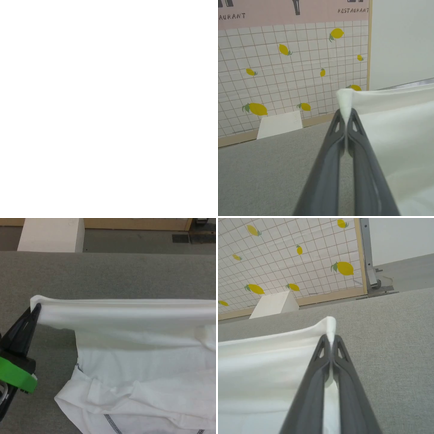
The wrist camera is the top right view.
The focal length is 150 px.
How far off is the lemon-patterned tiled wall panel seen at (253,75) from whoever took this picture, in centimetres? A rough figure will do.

77 centimetres

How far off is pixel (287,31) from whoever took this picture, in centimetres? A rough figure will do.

70 centimetres

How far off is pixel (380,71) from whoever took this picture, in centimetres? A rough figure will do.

112 centimetres

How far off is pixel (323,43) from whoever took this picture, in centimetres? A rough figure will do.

77 centimetres

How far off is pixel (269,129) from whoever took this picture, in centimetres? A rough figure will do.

81 centimetres

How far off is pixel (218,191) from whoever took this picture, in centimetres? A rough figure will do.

29 centimetres

